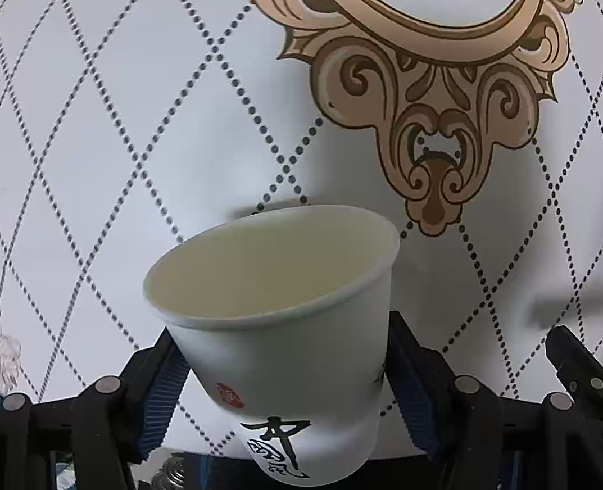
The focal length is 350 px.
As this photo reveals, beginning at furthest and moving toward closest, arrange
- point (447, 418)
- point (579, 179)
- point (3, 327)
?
point (3, 327)
point (579, 179)
point (447, 418)

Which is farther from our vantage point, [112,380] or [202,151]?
[202,151]

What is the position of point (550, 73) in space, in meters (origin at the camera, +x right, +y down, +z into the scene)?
(0.100, -0.065, 0.097)

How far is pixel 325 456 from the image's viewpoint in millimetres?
95

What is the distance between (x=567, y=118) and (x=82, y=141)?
7.64 inches

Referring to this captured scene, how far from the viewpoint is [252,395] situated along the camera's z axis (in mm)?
81

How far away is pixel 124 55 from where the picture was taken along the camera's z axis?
0.101m

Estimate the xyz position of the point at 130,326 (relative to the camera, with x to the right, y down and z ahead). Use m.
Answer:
(-0.072, 0.036, 0.131)

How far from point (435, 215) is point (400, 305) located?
3.6cm

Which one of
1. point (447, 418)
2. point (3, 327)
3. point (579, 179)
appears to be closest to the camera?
point (447, 418)

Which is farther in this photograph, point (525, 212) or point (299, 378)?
point (525, 212)

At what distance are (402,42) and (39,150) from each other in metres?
0.151

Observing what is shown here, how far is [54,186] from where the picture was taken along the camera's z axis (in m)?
0.116

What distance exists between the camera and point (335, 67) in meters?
0.102

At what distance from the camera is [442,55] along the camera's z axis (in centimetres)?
9.9

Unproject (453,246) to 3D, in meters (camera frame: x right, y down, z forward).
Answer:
(0.055, 0.001, 0.116)

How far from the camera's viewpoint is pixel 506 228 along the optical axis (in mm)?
113

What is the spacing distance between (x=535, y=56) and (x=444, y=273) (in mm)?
94

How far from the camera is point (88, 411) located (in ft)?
0.197

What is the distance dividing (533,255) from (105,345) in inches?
7.39

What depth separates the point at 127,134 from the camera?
11.0 cm

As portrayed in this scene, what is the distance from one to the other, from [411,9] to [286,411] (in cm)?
13.3
